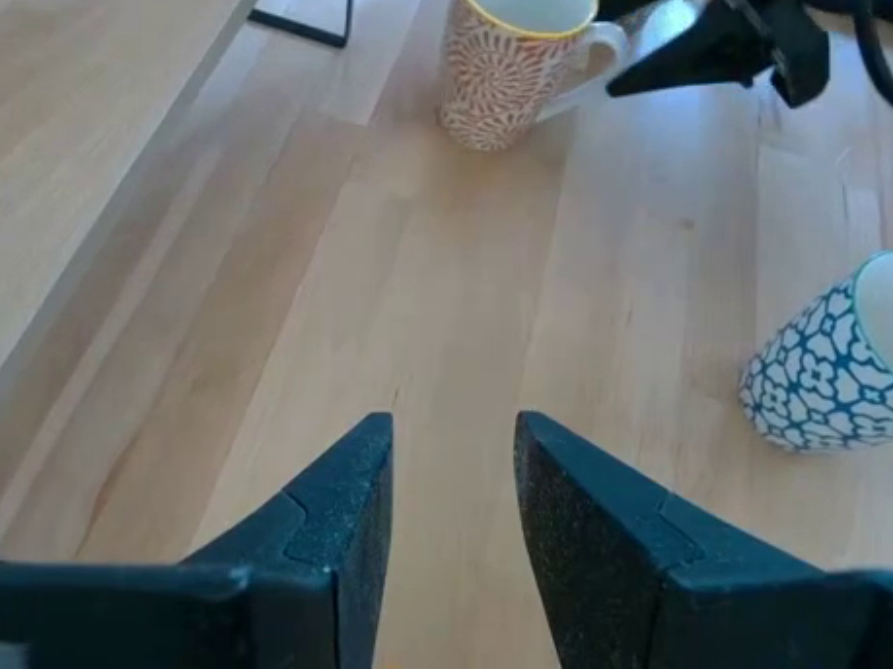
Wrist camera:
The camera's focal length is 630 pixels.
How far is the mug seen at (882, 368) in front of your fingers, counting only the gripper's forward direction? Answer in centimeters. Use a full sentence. Depth-wise, along the approach, the mug seen at (882, 368) lies in front of the fingers by 16.0 cm.
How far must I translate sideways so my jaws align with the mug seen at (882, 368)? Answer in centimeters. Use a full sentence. Lining my fingers up with the mug seen at (882, 368) takes a sideways move of 20.8 cm to the right.
